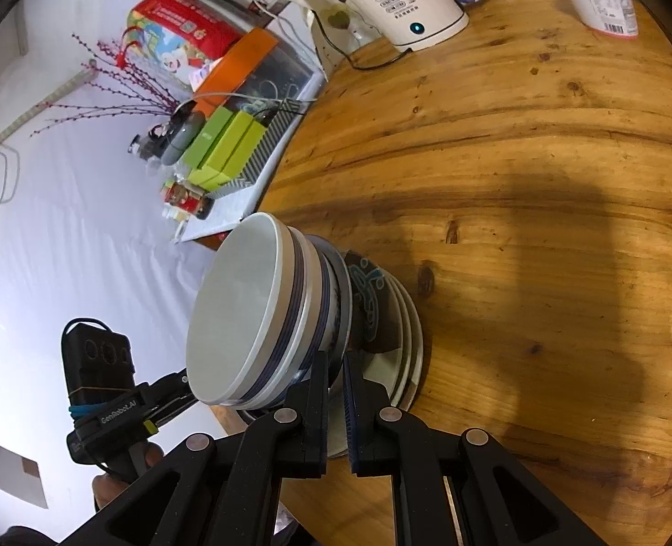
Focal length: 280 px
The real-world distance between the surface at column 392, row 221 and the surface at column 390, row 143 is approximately 0.103 metres.
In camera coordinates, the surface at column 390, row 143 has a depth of 0.268 metres.
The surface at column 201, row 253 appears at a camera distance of 1.119 metres.
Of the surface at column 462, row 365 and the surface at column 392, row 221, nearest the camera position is the surface at column 462, row 365.
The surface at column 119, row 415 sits 0.124 metres from the camera.
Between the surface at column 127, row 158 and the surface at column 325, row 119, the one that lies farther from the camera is the surface at column 127, row 158.
